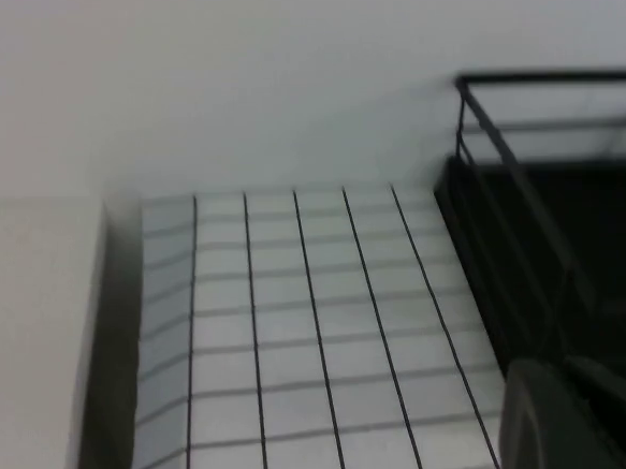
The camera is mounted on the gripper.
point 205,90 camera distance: 56 cm
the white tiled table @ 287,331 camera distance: 50 cm
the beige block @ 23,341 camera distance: 49 cm
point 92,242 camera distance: 59 cm
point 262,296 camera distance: 53 cm
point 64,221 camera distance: 61 cm
